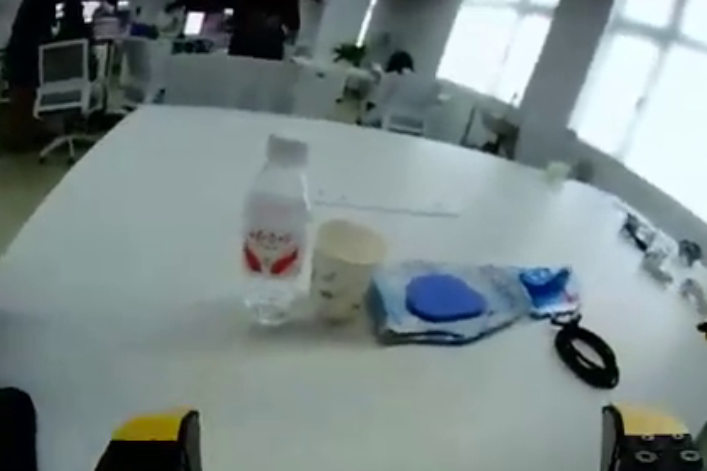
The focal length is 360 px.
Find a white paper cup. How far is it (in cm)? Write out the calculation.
Location: (348, 250)
Opposite edges: (331, 321), (356, 223)
Size in the image = sqrt((356 - 331)^2 + (321 - 223)^2) = 101 px
True size ≈ 10.1 cm
Depth = focal length * true size / size in the image = 360 * 10.1 / 101 = 36.0 cm
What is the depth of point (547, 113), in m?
2.82
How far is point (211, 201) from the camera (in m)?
0.48
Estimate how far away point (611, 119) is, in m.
2.25
